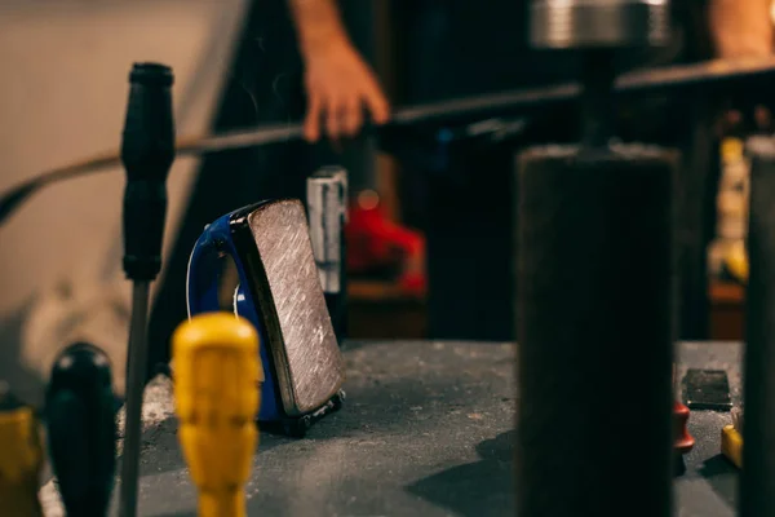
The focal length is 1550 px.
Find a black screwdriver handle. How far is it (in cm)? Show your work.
Position in the image: (147, 167)
Edges: (142, 281), (153, 63)
Size in pixels = √((153 - 142)² + (281 - 63)²) = 218 px
Real size ≈ 11.3 cm
Depth = focal length · real size / size in pixels = 1550 · 11.3 / 218 = 80.3 cm
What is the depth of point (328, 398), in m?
0.878
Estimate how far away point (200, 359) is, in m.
0.639
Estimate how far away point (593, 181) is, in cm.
65.6
